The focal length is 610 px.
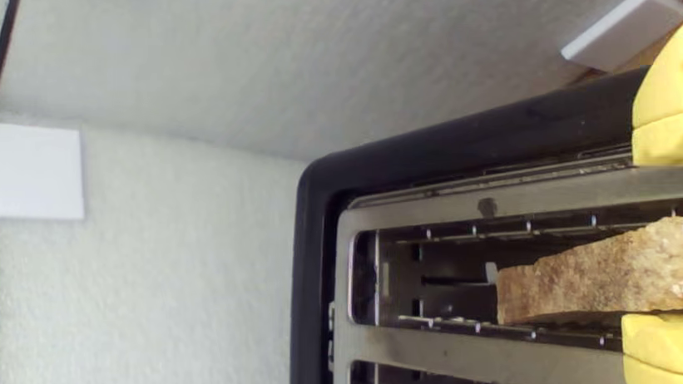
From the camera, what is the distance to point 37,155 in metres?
0.398

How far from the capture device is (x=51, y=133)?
410 mm

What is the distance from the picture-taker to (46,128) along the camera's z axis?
1.363 feet

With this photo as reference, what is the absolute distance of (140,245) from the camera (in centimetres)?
42.3
